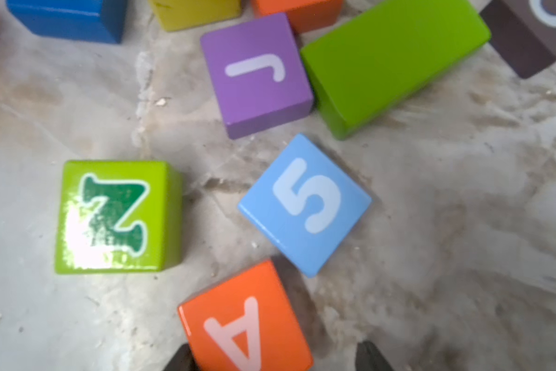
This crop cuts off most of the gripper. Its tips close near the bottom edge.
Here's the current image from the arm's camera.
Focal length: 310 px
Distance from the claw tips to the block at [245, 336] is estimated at 0.017 metres.
